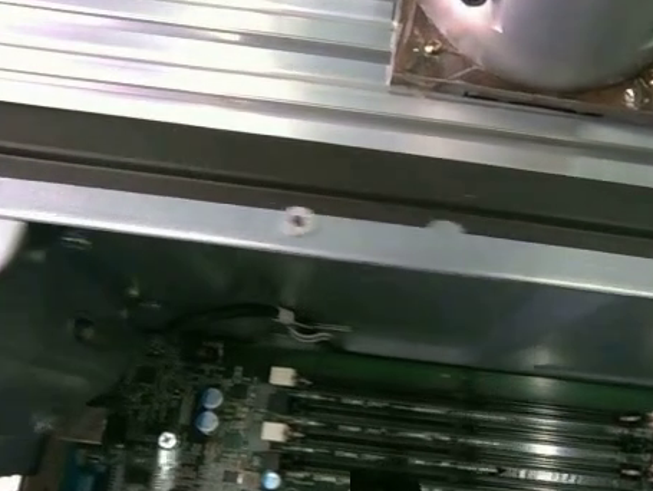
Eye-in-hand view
**camera to the case wall seen at <322, 216> distance pls
A. 44 millimeters
B. 90 millimeters
C. 63 millimeters
D. 30 millimeters**
B

**Answer this for the image: the spot at <606, 411> closer to the camera than the spot at <531, 220>?
A. Yes
B. No**
B

**Give me the range from the camera to the spot at <368, 115>.
A. 289 millimeters
B. 186 millimeters**
A

